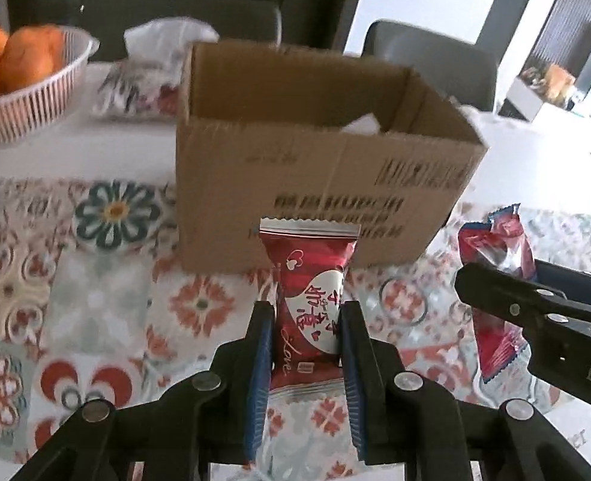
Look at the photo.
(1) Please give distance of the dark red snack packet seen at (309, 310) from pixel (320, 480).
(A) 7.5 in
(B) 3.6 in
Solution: A
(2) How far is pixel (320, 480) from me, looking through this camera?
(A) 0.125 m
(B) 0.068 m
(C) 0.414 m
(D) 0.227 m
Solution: D
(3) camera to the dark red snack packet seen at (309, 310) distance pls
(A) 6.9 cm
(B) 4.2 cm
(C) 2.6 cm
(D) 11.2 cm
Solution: D
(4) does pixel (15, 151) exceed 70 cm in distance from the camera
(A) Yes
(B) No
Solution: B
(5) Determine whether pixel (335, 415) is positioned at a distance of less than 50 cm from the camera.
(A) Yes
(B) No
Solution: A
